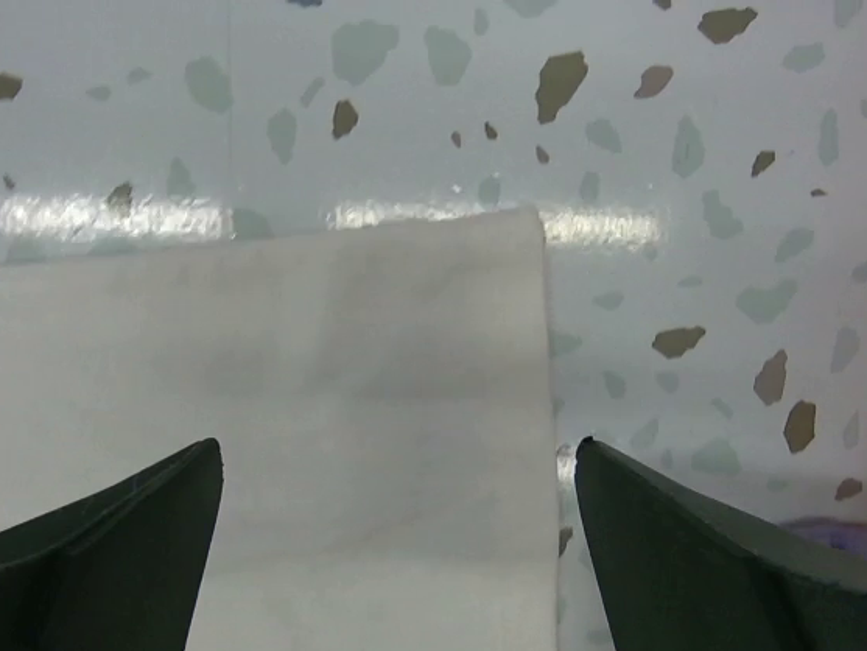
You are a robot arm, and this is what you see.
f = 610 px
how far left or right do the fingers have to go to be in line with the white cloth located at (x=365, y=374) 0.013 m left
